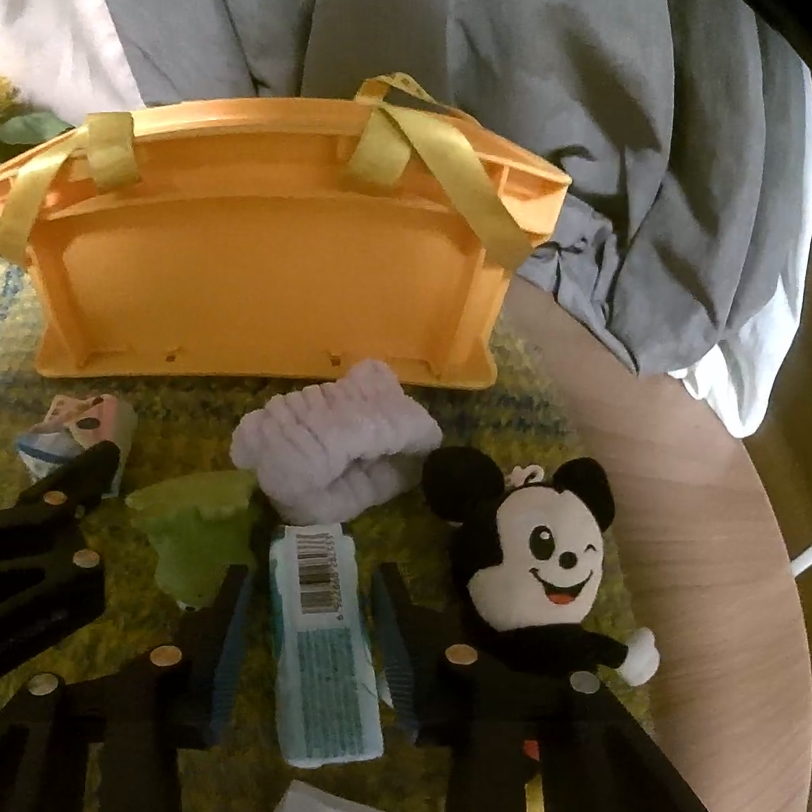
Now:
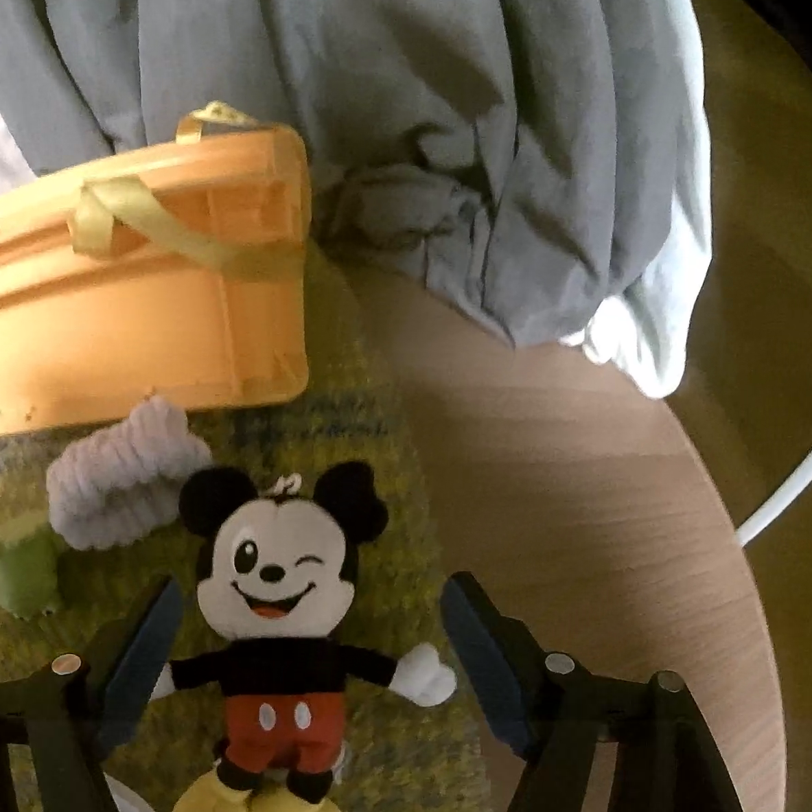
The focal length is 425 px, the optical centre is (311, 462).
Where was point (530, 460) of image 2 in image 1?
[662, 478]
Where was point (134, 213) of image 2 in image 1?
[444, 155]
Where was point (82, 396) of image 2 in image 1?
[251, 344]
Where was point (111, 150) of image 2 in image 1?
[256, 95]
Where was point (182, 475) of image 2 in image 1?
[425, 450]
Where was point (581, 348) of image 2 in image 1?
[682, 382]
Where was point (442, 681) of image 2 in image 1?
[652, 663]
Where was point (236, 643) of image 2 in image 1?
[517, 632]
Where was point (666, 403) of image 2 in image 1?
[743, 443]
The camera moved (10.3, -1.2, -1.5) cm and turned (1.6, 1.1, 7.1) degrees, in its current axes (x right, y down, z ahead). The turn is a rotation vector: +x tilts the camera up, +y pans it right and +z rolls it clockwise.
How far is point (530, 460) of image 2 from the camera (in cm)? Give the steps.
In image 1: (662, 478)
Lens distortion: too large to triangulate
Estimated depth ~ 23.8 cm
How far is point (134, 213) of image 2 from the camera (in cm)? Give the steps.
In image 1: (444, 155)
Lens distortion: too large to triangulate
Estimated depth ~ 13.9 cm
